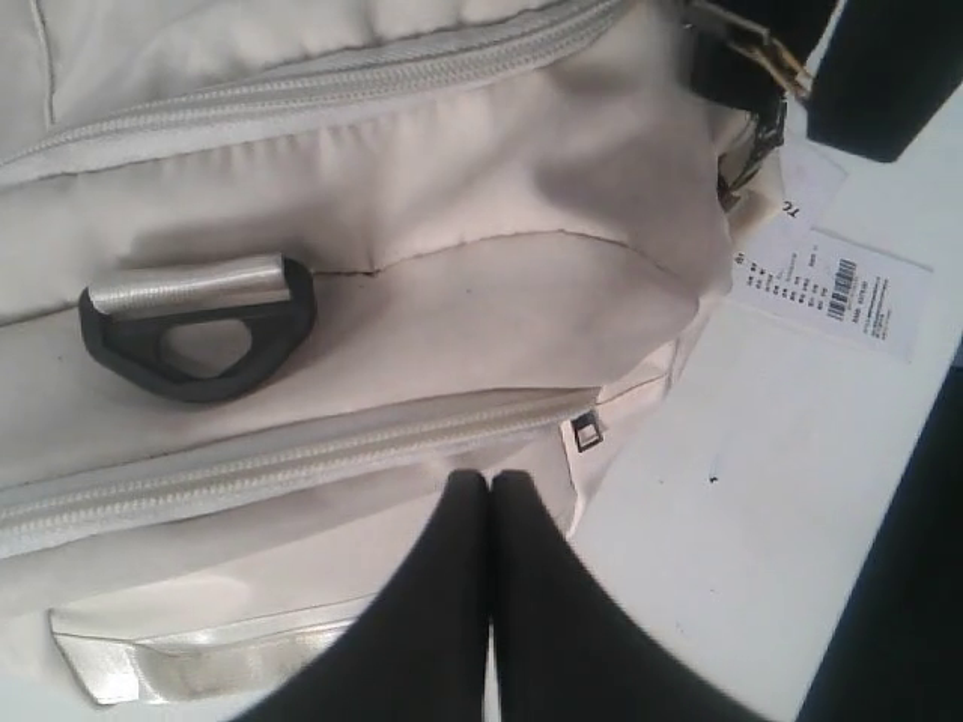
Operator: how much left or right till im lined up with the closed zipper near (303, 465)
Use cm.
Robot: That's 4.3 cm left.
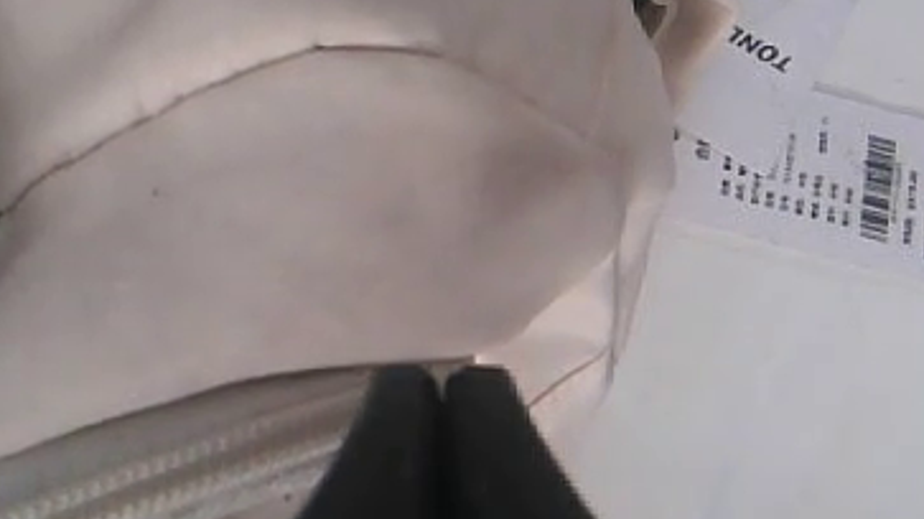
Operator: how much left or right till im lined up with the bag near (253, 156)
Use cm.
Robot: That's 2.0 cm left.
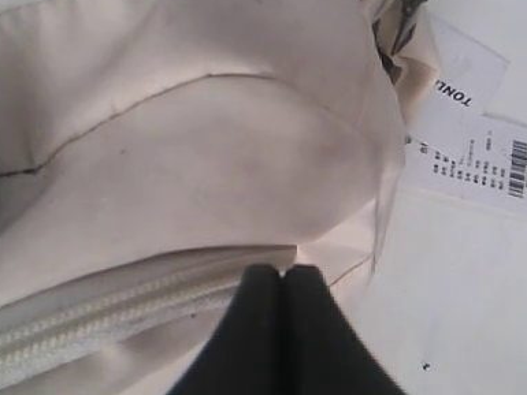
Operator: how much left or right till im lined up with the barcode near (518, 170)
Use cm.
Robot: That's 12.6 cm right.
